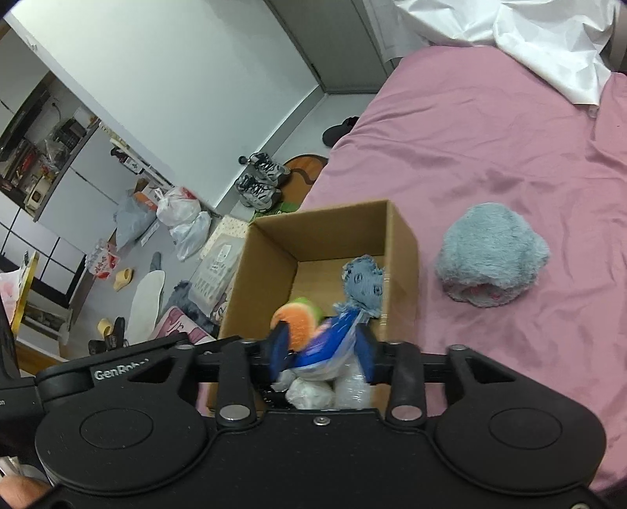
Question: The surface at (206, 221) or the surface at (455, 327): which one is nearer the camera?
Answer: The surface at (455, 327)

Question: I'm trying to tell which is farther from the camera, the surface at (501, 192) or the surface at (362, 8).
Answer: The surface at (362, 8)

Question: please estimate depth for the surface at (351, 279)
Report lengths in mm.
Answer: About 290 mm

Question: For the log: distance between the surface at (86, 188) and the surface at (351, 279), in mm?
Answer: About 2250 mm

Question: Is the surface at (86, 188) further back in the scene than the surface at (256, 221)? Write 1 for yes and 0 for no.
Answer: 1

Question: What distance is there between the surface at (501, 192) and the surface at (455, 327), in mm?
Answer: About 155 mm

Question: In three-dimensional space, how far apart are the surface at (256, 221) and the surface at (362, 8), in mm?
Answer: About 1139 mm

